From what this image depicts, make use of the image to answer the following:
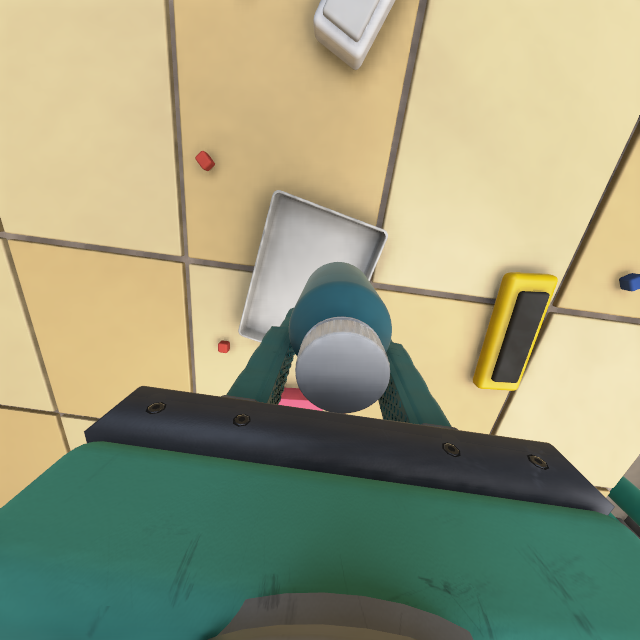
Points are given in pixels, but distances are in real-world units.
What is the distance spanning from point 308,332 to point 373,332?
0.028m

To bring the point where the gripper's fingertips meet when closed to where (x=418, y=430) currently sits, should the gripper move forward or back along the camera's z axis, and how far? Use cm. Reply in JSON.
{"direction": "back", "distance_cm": 13.4}

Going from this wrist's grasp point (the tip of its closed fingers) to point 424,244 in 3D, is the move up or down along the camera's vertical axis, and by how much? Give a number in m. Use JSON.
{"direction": "up", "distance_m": 0.102}

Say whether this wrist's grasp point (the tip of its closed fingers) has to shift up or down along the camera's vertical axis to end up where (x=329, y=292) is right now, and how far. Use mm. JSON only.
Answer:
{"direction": "up", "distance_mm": 19}

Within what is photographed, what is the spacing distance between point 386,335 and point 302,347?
5.0cm

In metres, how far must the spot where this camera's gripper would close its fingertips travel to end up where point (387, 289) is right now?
0.169

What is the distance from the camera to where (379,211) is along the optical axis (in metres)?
0.314

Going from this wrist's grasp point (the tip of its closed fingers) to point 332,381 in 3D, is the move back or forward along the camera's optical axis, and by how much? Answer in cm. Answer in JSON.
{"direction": "back", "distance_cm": 10.8}

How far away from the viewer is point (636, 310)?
33.3 cm

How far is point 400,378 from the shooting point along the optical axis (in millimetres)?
120

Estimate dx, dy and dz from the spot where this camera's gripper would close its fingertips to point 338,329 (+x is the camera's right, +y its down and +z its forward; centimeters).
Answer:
(-0.5, -0.2, -11.4)

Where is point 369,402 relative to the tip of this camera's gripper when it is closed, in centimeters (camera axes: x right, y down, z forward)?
(0.9, 2.8, -10.6)

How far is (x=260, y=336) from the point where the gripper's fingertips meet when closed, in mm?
175

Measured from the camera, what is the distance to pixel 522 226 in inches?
11.99

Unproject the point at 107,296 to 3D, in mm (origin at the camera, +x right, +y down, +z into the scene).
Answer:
(-310, -34, 363)

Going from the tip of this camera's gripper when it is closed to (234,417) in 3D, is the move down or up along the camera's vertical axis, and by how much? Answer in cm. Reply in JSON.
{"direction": "down", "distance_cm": 2.2}

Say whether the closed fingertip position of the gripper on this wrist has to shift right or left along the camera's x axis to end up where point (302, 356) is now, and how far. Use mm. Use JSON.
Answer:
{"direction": "left", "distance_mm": 18}

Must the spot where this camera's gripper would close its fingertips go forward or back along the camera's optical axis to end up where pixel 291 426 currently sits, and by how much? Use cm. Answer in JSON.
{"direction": "back", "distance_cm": 13.9}

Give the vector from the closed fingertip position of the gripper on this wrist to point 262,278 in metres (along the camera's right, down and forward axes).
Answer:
(-0.090, -0.062, 0.131)

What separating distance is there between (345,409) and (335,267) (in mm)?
104
